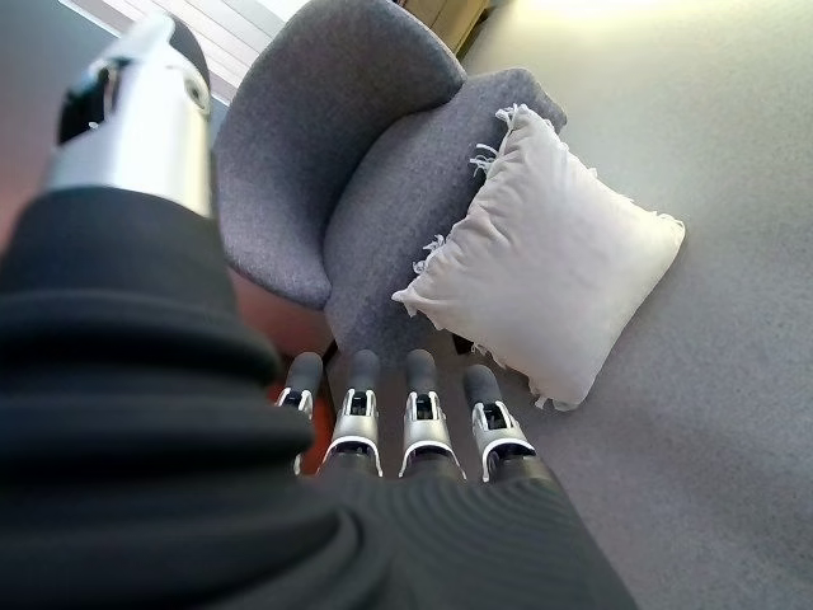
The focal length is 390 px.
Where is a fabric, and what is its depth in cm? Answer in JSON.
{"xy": [543, 273], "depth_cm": 65.5}
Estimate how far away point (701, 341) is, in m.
0.648
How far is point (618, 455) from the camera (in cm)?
66.7
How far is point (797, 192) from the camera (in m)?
0.634
